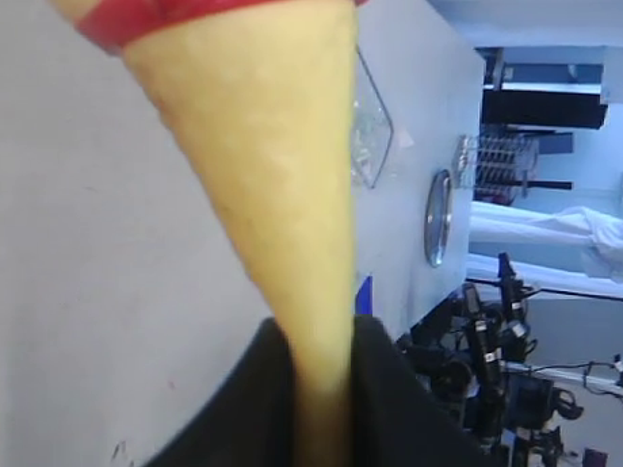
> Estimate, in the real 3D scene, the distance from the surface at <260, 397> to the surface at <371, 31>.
around 108.6cm
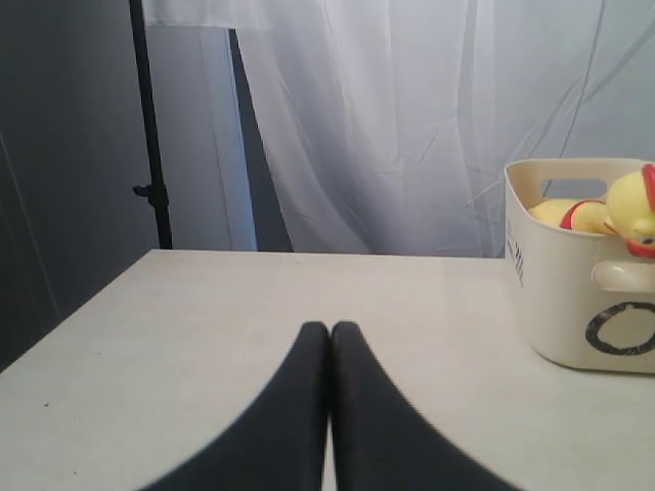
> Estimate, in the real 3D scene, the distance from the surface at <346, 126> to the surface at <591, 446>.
around 60.0cm
